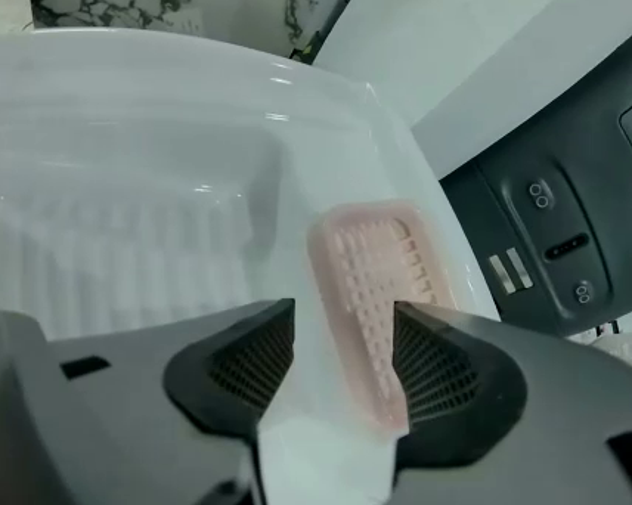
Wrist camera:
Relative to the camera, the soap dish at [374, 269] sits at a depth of 13.3 cm.
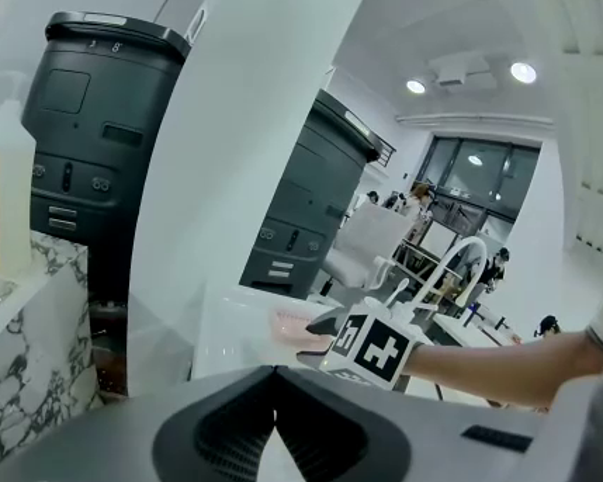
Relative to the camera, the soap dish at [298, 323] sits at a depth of 40.8 cm.
